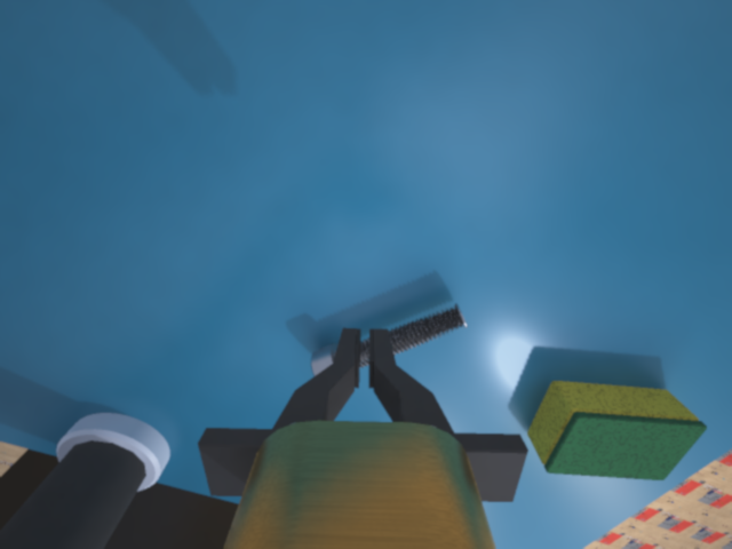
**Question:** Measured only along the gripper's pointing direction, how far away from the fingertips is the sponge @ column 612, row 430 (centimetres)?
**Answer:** The sponge @ column 612, row 430: 6.6 centimetres.

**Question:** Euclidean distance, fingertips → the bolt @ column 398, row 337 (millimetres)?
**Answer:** About 94 millimetres.

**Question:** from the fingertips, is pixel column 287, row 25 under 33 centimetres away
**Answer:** Yes

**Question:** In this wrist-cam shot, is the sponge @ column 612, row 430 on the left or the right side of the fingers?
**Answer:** That's right.

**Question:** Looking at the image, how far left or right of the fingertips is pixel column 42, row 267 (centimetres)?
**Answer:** It comes to 23.0 centimetres left.

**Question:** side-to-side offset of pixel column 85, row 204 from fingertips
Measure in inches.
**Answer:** 7.2 inches left or so.

